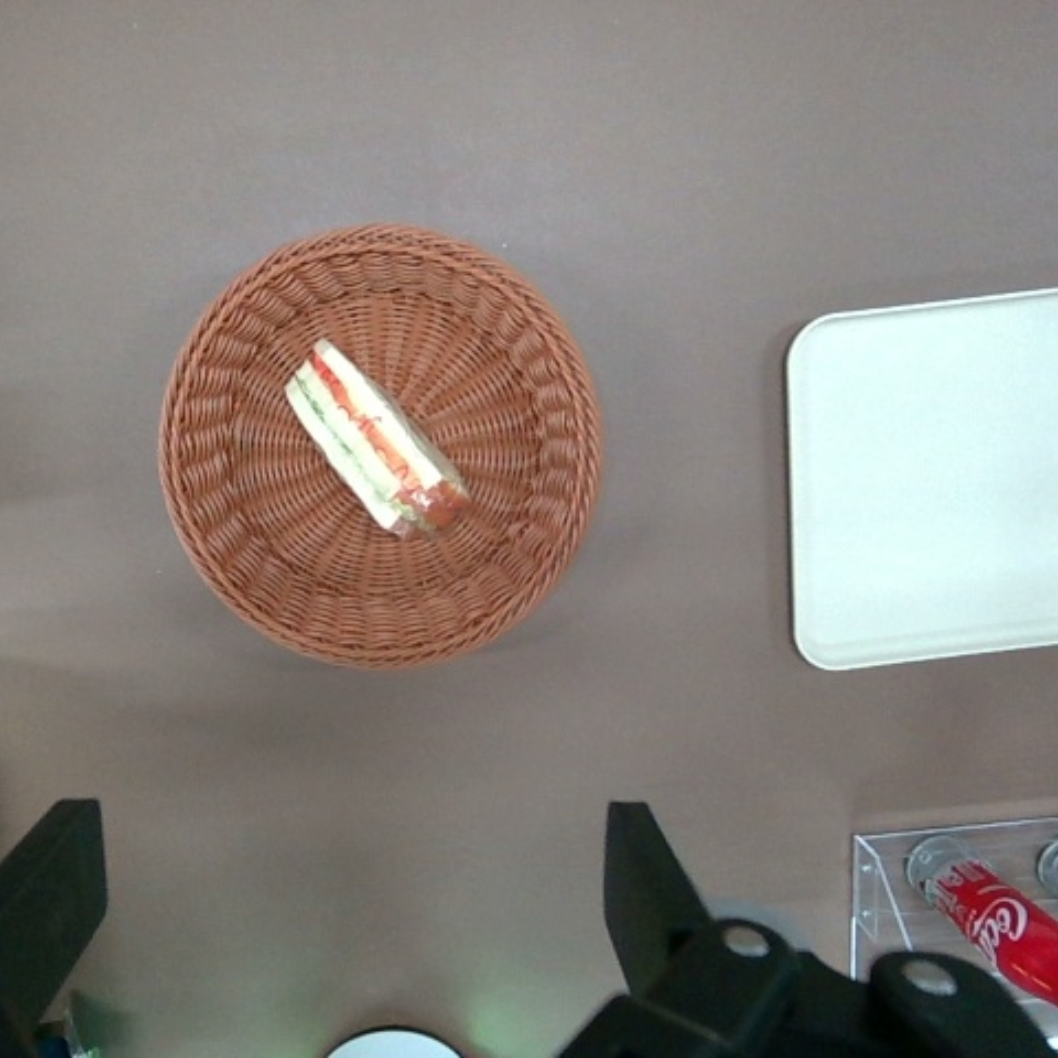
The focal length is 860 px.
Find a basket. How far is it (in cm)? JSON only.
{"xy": [241, 530], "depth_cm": 61.3}
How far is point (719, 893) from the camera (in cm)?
69.9
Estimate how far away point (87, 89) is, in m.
0.571
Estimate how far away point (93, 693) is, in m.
0.658
